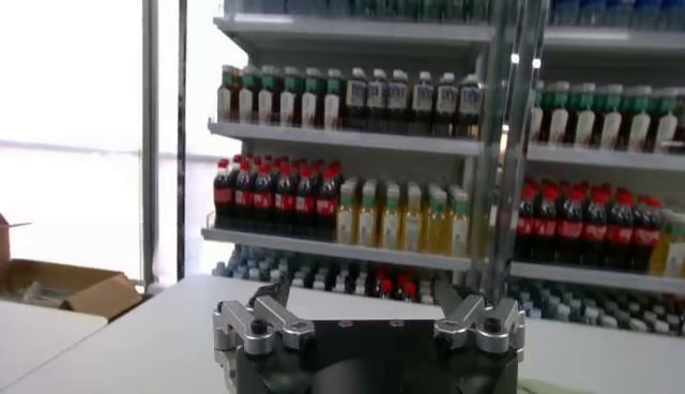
From the camera, how far is the spot at (217, 183)?

1.18 m.

What depth would a depth sensor at the camera report for the spot at (81, 254)?

2.05 m.

Quick check: how far is the spot at (581, 138) from the spot at (217, 183)?

1.15 m.

What's the depth to the spot at (162, 118)?

1.88 m.

Find the distance between the spot at (43, 208) and the camera.

2.03 m.

Taking the spot at (574, 147) as the reference, how far behind it is the spot at (227, 274) in depth?

0.20 m.

How far apart, point to point, are the spot at (81, 254) and the spot at (162, 118)?

0.95 m.

